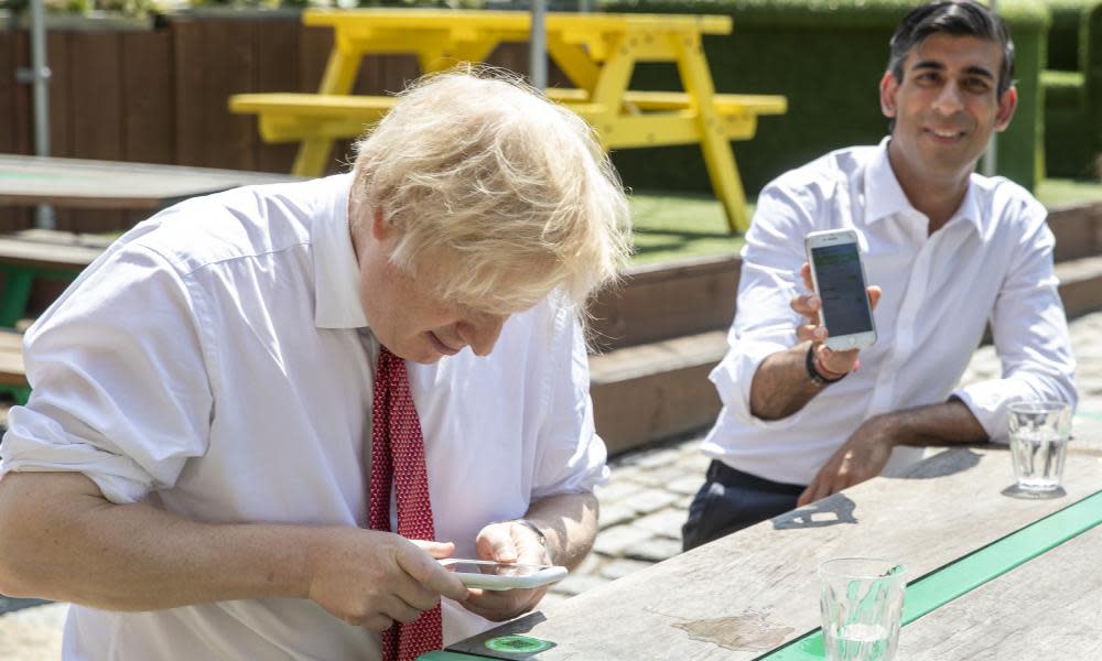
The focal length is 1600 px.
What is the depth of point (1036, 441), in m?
2.543
